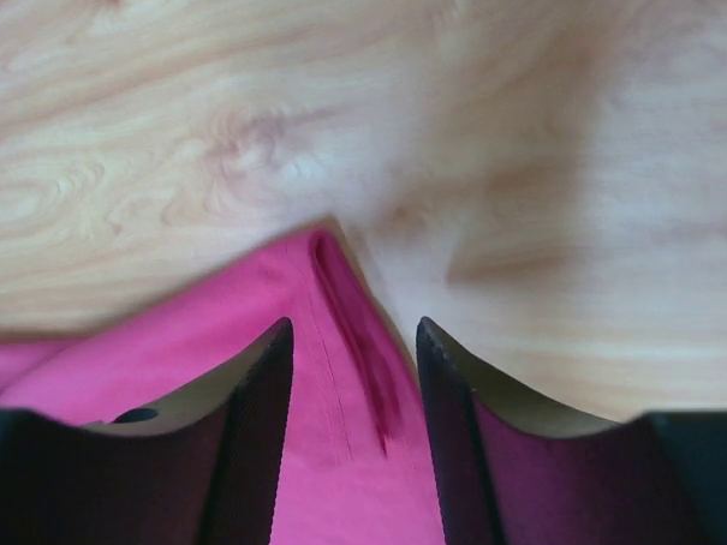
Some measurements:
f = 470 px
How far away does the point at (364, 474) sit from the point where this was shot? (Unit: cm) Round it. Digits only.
22
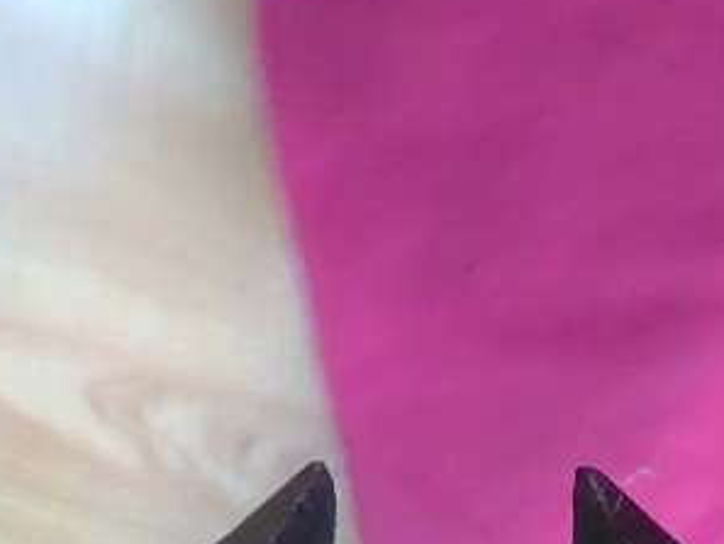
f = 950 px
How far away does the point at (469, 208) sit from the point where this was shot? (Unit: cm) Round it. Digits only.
17
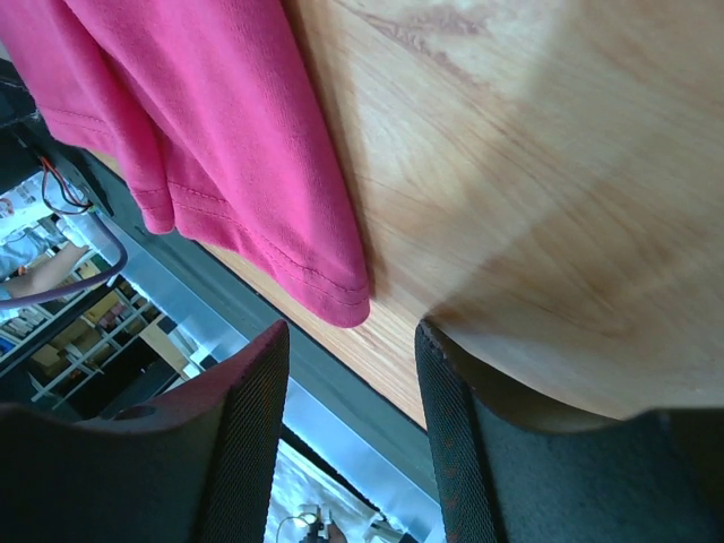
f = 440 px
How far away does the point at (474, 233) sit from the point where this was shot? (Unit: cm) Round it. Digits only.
10
